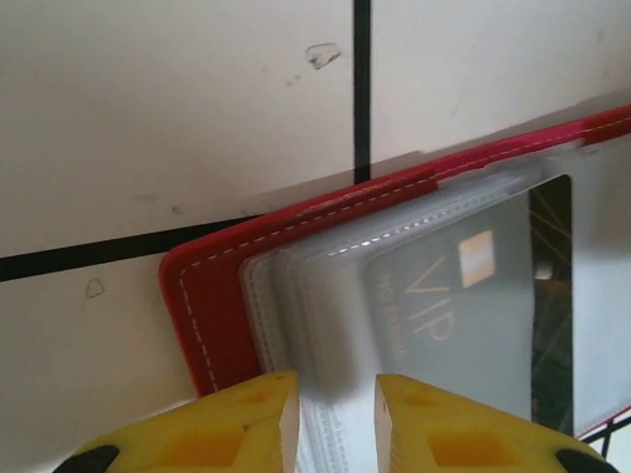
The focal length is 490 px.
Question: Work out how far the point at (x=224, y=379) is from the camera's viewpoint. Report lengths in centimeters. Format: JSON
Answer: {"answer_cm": 9.4}

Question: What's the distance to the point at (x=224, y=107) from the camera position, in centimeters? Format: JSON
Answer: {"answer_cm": 8.3}

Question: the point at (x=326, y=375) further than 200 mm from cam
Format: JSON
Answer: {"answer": false}

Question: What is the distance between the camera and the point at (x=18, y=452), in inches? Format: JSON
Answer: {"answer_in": 3.5}

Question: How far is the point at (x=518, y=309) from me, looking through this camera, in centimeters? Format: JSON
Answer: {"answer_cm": 11.4}

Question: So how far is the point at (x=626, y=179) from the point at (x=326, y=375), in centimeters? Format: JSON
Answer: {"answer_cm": 9.2}

